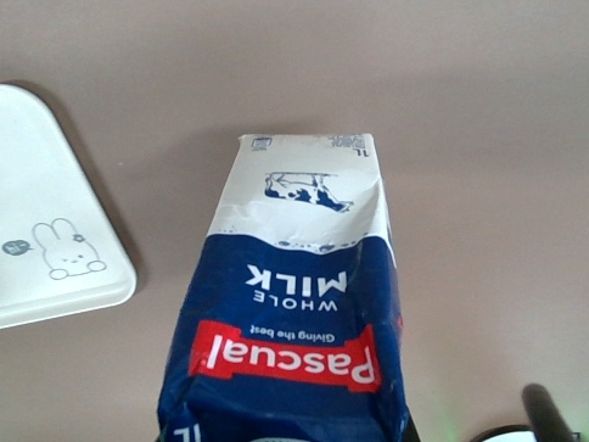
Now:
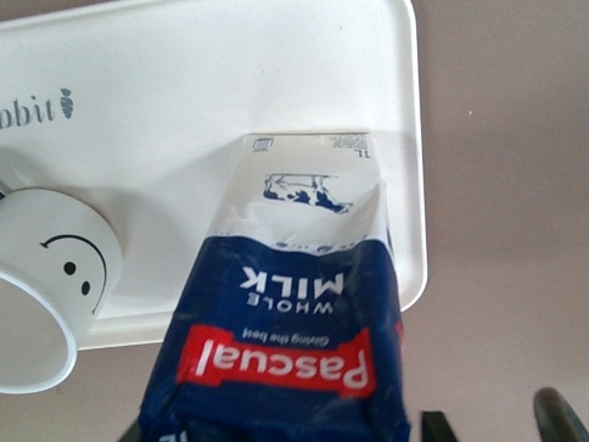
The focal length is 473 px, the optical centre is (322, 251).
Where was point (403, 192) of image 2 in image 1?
[97, 218]
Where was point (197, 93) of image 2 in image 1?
out of view
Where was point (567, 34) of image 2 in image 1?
[158, 112]
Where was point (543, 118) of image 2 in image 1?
[169, 163]
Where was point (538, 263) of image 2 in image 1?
hidden
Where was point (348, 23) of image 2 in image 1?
[18, 118]
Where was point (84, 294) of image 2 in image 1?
out of view
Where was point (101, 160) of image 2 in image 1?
out of view
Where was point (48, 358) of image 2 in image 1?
out of view
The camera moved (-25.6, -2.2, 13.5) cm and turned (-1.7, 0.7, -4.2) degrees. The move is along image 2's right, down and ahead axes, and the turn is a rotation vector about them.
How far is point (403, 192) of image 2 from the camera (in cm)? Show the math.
Match in image 1: (97, 218)
Lens distortion: small
Without the rotation = (97, 218) rotated by (1.7, -0.7, 4.2) degrees = (93, 187)
Disparity in x = 93 − 403 = -310 px
Pixels from centre = 93 − 322 = -229 px
Depth = (focal length × move right − pixels from centre × move ahead) / disparity = (473 × (-25.6) − (-229) × 13.5) / (-310) = (-12108.8 − (-3091.5)) / (-310) = -9017.3 / (-310) = 29.1 cm
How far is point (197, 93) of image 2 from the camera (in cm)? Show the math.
Match in image 1: out of view, so can't triangulate
Depth by eye ≈ 25.8 cm
